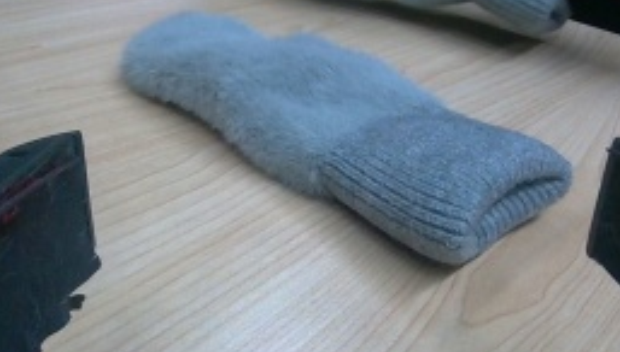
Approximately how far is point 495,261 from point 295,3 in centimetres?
30.0

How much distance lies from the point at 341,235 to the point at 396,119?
5.6 centimetres

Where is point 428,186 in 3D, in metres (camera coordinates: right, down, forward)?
(0.040, 0.003, 0.182)

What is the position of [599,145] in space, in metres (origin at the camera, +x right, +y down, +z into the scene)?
(0.152, -0.016, 0.279)

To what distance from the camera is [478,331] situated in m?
0.170

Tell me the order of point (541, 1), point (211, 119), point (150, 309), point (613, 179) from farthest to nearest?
1. point (541, 1)
2. point (211, 119)
3. point (150, 309)
4. point (613, 179)

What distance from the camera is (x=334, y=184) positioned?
204mm

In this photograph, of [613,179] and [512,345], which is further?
[512,345]

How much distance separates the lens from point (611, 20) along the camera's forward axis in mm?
507

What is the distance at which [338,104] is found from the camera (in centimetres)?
23.7

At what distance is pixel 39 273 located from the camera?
73 millimetres

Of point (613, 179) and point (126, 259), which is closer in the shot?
point (613, 179)

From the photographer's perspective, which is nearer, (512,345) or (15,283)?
(15,283)

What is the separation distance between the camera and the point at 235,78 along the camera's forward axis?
23.9 centimetres

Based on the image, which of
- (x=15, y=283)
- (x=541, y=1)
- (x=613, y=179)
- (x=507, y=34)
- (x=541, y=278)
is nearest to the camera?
(x=15, y=283)

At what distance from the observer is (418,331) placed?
0.167 m

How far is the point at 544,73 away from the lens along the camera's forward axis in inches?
13.98

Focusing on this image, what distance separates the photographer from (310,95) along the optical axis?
240mm

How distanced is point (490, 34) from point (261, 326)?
33.3 centimetres

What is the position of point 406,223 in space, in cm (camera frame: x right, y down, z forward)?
(3.3, 1.6, 18.2)

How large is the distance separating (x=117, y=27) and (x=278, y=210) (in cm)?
21.7

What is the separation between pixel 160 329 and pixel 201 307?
1.4 cm

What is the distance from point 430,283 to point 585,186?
0.109 metres
